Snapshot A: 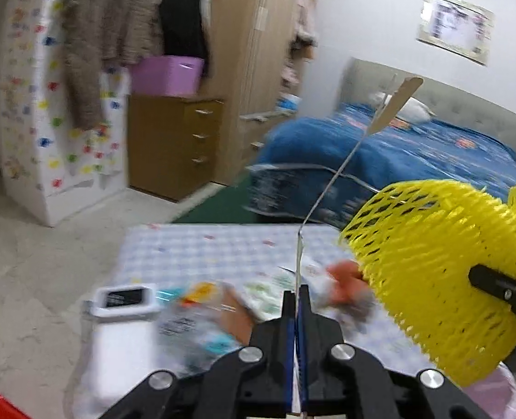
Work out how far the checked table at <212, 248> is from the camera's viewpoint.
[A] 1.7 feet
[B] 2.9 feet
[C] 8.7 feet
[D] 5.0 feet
A
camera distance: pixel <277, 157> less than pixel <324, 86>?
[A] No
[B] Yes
B
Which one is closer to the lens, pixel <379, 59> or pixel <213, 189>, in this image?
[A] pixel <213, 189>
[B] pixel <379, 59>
A
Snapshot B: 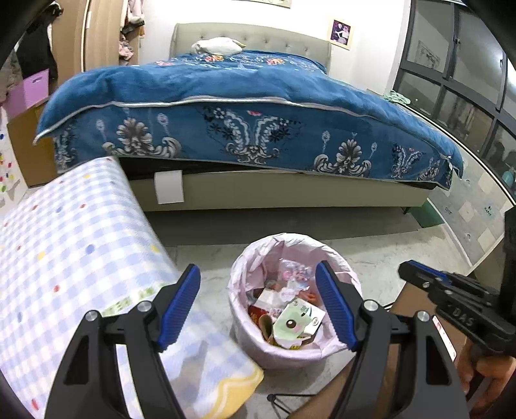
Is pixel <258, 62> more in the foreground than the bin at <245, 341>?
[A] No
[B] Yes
A
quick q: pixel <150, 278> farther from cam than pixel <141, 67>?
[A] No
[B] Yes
A
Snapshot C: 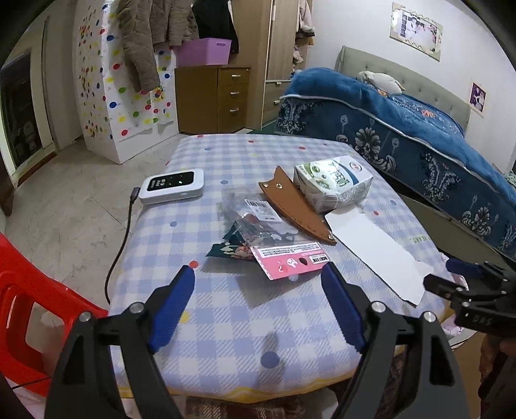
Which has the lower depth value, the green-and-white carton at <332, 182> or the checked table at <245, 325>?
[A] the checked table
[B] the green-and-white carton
A
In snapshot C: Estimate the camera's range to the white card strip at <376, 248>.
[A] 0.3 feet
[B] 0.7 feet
B
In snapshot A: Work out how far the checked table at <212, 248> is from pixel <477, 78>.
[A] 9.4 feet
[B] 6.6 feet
A
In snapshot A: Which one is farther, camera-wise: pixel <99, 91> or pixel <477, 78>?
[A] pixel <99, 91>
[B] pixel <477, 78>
B
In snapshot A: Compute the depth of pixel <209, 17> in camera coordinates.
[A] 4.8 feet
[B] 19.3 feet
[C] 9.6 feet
A
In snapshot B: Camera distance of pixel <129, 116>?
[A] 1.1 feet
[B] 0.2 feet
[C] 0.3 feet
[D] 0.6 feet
A
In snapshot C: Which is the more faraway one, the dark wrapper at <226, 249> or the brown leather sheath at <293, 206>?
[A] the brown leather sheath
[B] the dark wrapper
A
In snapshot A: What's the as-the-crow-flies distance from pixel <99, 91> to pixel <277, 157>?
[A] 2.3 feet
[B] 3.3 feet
B
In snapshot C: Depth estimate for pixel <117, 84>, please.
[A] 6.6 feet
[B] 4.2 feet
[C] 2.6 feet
C
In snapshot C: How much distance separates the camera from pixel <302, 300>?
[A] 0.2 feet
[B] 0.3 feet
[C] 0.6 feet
C
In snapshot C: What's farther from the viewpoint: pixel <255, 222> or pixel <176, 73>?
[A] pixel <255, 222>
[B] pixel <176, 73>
B
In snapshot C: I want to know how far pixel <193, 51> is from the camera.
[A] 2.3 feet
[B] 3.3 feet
B
